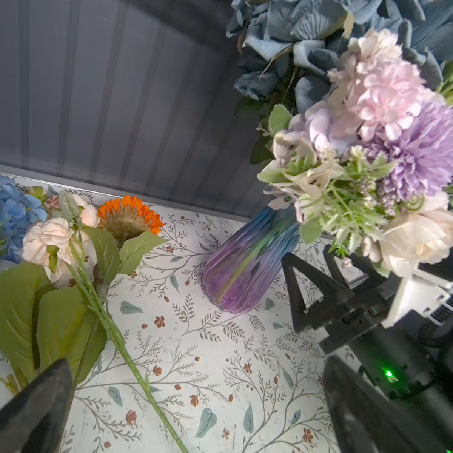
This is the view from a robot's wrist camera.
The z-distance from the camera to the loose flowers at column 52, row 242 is thirty centimetres.
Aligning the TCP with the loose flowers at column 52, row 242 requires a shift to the left.
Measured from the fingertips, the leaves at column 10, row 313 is twenty-four centimetres away.
